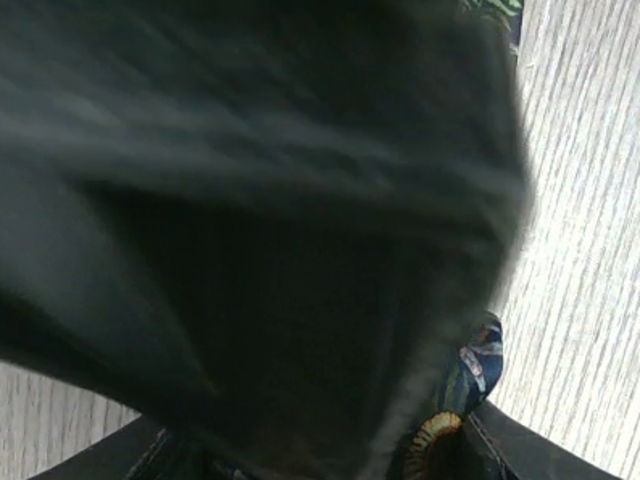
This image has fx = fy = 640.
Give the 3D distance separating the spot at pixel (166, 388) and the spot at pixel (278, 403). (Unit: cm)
Approximately 1.4 cm.

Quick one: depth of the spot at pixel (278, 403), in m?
Approximately 0.078 m.

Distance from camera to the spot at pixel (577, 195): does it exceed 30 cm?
No.

